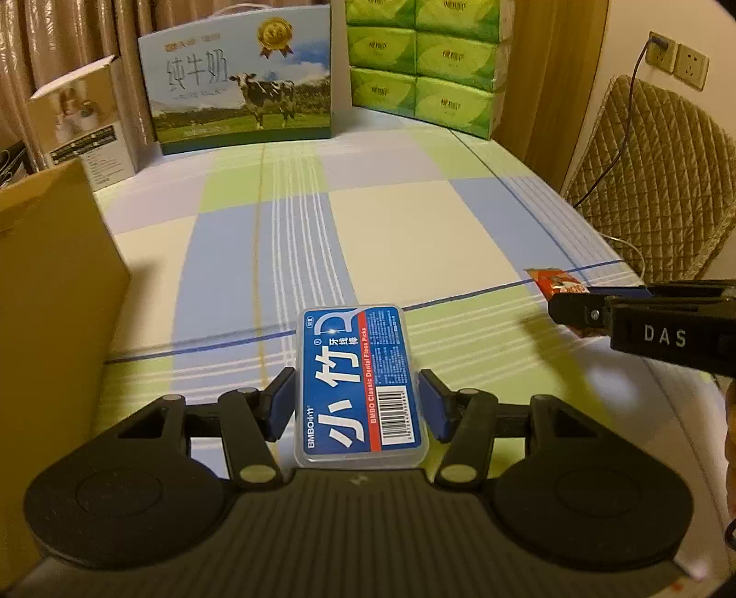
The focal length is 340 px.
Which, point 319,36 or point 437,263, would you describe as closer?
point 437,263

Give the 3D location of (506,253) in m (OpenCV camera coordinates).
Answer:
(0.140, -0.037, 0.305)

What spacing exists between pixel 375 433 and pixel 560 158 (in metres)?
0.968

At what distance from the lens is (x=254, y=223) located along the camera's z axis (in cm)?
32.7

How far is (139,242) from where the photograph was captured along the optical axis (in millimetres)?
308

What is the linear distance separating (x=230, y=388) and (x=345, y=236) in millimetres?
171

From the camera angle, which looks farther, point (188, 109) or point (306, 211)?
point (188, 109)

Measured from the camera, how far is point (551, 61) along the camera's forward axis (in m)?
0.563

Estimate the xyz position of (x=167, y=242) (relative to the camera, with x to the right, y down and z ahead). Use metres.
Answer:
(-0.194, -0.051, 0.307)

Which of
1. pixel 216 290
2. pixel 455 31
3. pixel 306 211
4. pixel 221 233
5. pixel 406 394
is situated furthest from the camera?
pixel 455 31

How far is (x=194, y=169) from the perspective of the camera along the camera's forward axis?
41.1cm

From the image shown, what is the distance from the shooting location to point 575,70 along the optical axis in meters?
0.590

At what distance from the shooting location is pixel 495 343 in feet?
0.781

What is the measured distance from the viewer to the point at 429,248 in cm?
30.6

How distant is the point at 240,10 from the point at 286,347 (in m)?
0.464

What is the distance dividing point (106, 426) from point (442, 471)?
0.233 m

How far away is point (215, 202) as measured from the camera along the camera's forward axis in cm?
35.4

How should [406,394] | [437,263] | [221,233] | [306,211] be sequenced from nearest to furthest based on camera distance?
[406,394] → [437,263] → [221,233] → [306,211]

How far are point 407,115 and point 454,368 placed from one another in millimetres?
473

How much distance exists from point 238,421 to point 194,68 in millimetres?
480

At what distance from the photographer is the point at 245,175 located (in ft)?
1.296

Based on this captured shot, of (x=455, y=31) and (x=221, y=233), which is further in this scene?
(x=455, y=31)

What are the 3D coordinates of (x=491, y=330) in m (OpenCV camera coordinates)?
(0.100, 0.029, 0.245)
